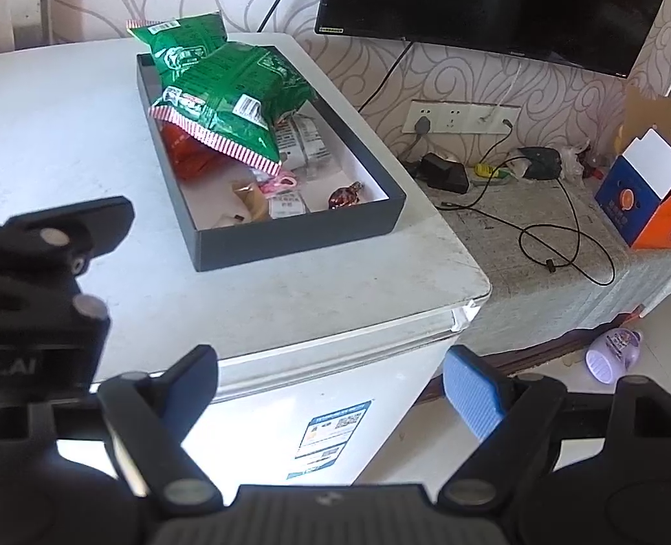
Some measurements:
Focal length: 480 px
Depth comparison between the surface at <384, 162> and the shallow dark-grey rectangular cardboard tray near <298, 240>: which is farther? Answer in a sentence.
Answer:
Ranking the surface at <384, 162> and the shallow dark-grey rectangular cardboard tray near <298, 240> by depth, the farther comes out as the surface at <384, 162>.
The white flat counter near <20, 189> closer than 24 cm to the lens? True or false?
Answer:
false
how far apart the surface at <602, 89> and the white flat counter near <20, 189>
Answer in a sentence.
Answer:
The real-world distance between the surface at <602, 89> and the white flat counter near <20, 189> is approximately 148.0 cm.
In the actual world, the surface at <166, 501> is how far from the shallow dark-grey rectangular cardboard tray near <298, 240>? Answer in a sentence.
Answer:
In the real scene, the surface at <166, 501> and the shallow dark-grey rectangular cardboard tray near <298, 240> are separated by 31.0 cm, point to point.
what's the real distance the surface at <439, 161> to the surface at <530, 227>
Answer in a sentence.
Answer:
The straight-line distance between the surface at <439, 161> and the surface at <530, 227> is 28.4 cm.
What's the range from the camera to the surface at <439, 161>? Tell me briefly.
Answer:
The surface at <439, 161> is at a depth of 113.8 cm.
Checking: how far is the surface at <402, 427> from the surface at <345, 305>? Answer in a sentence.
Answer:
The segment joining the surface at <402, 427> and the surface at <345, 305> has a length of 106.2 cm.
